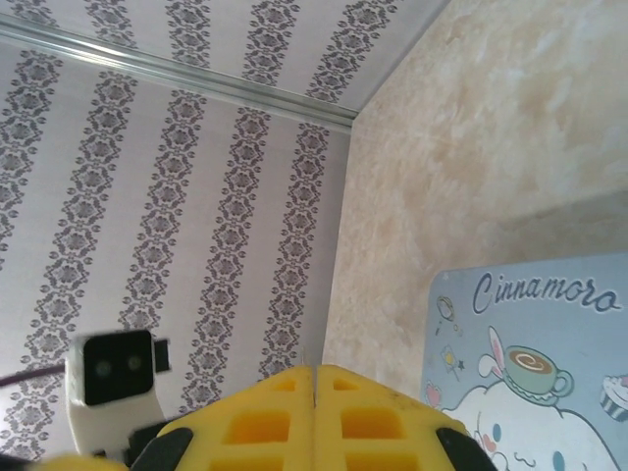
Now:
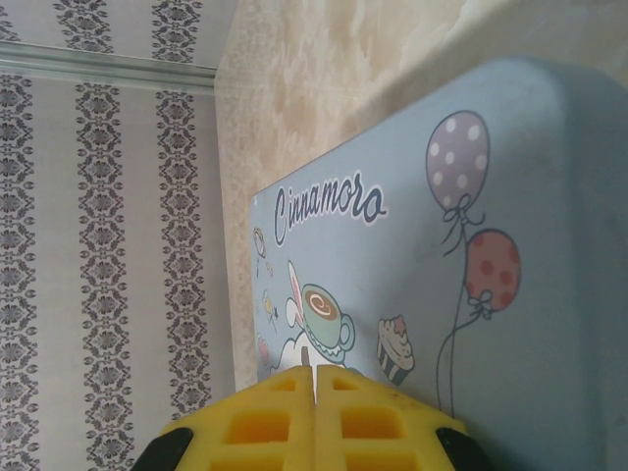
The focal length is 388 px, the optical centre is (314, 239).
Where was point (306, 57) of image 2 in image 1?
[484, 120]
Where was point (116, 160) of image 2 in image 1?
[255, 174]
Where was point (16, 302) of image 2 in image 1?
[153, 277]
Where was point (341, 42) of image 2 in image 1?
[532, 115]
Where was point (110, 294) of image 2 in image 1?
[225, 289]
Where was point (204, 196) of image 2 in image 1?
[321, 220]
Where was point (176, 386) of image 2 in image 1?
hidden
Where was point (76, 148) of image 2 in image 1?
[226, 159]
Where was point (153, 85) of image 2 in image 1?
[299, 117]
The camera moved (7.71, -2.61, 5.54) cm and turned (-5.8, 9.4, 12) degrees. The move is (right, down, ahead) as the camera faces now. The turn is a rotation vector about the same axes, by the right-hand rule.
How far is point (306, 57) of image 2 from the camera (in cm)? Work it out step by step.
In image 1: (484, 120)
Lens distortion: small
Corrected for the turn = (484, 120) rotated by (5.8, -9.4, -12) degrees = (387, 57)
Disparity in x = 387 − 306 = 81 px
Pixels from centre = 387 − 314 = 73 px
Depth = (focal length × move right − pixels from centre × move ahead) ÷ disparity = (388 × 7.71 − 73 × 5.54) ÷ 81 = (2991.48 − 404.42) ÷ 81 = 2587.06 ÷ 81 = 31.9 cm
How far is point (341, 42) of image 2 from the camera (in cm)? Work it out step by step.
In image 1: (532, 115)
Lens distortion: small
Corrected for the turn = (532, 115) rotated by (5.8, -9.4, -12) degrees = (429, 45)
Disparity in x = 429 − 341 = 88 px
Pixels from centre = 429 − 314 = 115 px
Depth = (focal length × move right − pixels from centre × move ahead) ÷ disparity = (388 × 7.71 − 115 × 5.54) ÷ 88 = (2991.48 − 637.1) ÷ 88 = 2354.38 ÷ 88 = 26.8 cm
